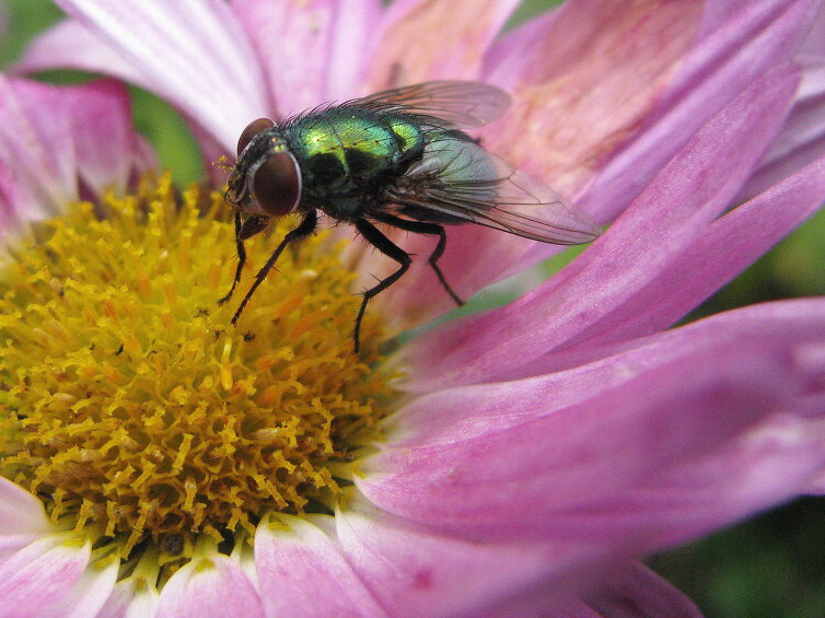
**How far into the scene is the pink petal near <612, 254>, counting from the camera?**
0.043 metres

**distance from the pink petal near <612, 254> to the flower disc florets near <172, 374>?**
0.013 metres

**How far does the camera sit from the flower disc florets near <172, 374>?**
0.047 metres

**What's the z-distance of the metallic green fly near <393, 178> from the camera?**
0.049 metres

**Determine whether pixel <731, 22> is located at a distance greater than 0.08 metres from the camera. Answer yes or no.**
no

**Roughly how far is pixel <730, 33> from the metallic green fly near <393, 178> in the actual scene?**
0.010 metres

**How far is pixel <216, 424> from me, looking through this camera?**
0.046 metres

